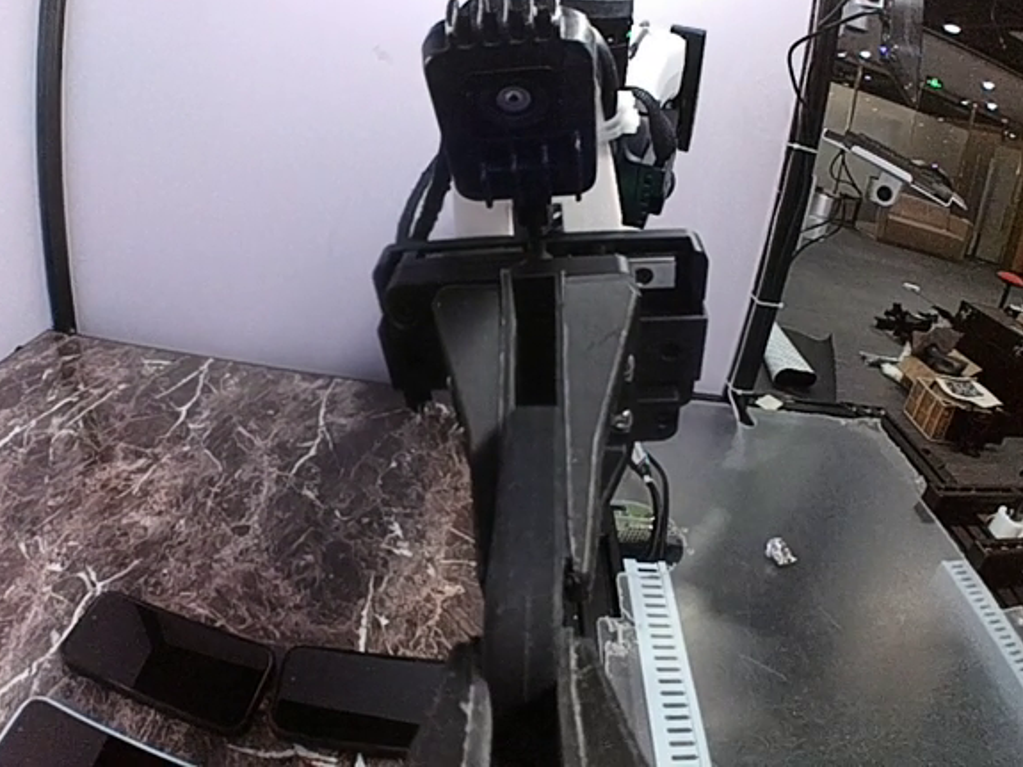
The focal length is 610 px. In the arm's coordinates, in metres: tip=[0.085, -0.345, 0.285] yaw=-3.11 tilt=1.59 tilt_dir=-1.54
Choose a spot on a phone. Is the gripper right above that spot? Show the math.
Phone: pixel (182, 668)
Going straight down, the gripper lands at: (524, 666)
Gap right in the image ≈ -0.190 m
Gap up in the image ≈ 0.151 m
Image right, in the arm's axes = (cos(yaw), sin(yaw)) = (cos(-3.11), sin(-3.11)) = (-1.000, -0.032)
Image up, in the arm's axes = (-sin(yaw), cos(yaw)) = (0.032, -1.000)
Move = gap right · image right + gap up · image up = -0.190 · (-1.000, -0.032) + 0.151 · (0.032, -1.000) = (0.195, -0.145) m
Target = tip + move = (0.085, -0.345) + (0.195, -0.145) = (0.280, -0.490) m
Length of the move = √(0.195² + (-0.145)²) = 0.243 m
Lined up (within 0.02 m)? 0.243 ≥ 0.02, so no
